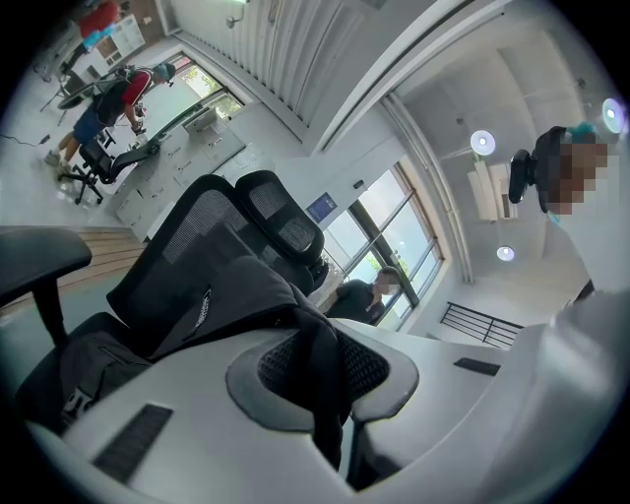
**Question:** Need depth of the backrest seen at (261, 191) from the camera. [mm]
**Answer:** 447

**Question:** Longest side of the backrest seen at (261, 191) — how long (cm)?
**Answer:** 35.7

